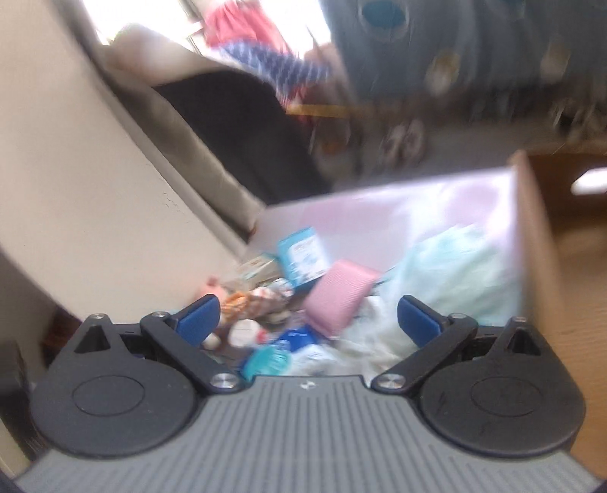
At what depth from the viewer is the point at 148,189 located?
16.54 inches

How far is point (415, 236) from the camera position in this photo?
1.307 feet

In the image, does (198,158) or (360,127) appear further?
(360,127)

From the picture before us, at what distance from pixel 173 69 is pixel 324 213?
1.331 feet

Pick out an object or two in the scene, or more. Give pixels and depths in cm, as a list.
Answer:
- bag [455, 277]: 23.0 cm
- pink sponge [340, 298]: 39.5 cm

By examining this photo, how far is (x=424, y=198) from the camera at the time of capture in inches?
17.06

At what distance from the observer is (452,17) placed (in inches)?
29.84

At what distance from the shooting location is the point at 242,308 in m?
0.41

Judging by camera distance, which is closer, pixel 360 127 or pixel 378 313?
pixel 378 313

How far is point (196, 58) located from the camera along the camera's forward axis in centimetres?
40.5

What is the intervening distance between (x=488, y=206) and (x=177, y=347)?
422 mm

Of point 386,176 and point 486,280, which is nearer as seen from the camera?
point 486,280

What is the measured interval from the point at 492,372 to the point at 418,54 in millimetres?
1280

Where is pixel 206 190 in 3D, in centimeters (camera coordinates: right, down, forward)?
(-20.2, -9.2, 52.5)

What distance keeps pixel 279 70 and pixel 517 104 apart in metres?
1.08

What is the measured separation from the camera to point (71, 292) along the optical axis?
297mm

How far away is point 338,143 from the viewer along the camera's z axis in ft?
4.79

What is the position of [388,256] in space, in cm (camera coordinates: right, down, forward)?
(11.4, 2.8, 40.2)
